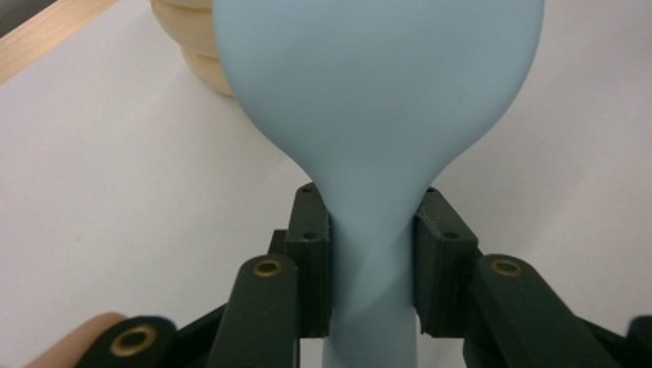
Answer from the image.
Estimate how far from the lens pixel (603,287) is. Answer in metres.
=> 0.159 metres.
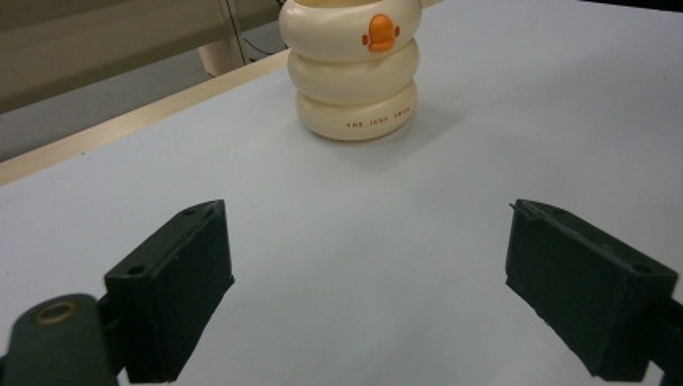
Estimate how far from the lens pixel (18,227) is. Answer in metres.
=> 0.246 metres.
